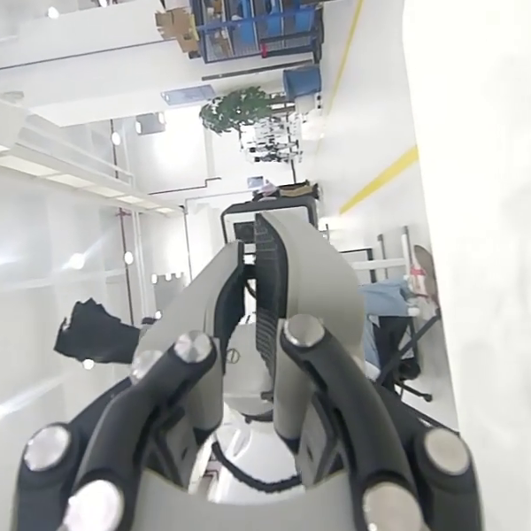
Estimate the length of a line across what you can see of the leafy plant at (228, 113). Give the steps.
Actual span ~ 109.9 cm
Edge pixels: (204, 125), (268, 95)
Span in pixels = sqrt((268 - 204)**2 + (125 - 95)**2) = 71 px
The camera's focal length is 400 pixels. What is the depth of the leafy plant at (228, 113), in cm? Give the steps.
Depth = focal length * actual span / span in pixels = 400 * 109.9 / 71 = 619.2 cm
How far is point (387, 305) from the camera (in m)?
2.26
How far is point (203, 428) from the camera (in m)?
0.09
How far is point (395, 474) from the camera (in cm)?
6.3
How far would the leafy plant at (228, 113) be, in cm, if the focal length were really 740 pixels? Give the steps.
Depth = focal length * actual span / span in pixels = 740 * 109.9 / 71 = 1145.4 cm
